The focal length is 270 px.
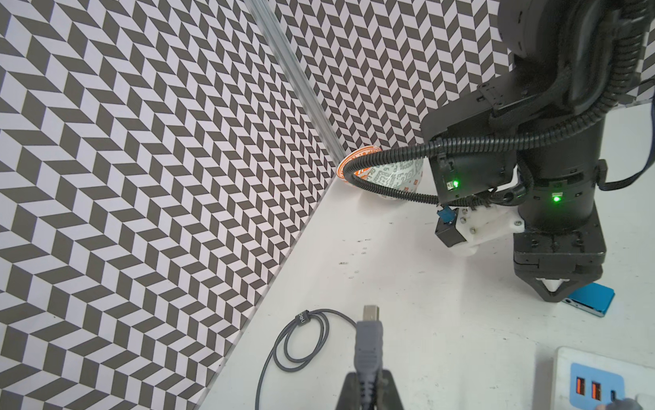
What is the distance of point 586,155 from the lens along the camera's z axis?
0.174 metres

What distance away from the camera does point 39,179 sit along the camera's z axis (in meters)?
0.354

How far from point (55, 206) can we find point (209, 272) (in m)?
0.206

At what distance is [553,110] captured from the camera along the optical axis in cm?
15.6

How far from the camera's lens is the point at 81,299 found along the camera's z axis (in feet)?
1.188

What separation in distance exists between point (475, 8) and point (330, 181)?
459 mm

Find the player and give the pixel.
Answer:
(592, 299)

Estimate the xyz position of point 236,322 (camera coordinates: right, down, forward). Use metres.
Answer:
(-0.168, 0.209, 0.508)

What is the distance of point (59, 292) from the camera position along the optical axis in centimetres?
34.9

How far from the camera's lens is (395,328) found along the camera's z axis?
33.8 cm

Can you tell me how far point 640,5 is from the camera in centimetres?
11.5

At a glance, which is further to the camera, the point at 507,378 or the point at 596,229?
the point at 507,378

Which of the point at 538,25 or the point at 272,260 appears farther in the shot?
the point at 272,260

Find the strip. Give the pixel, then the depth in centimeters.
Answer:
(611, 387), 17.7 centimeters

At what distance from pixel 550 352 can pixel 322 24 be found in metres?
0.661

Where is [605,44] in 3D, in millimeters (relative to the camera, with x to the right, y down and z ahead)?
(138, -75, 124)

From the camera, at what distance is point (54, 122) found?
0.370 m

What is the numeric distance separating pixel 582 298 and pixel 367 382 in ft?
1.005

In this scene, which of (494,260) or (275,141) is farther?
(275,141)
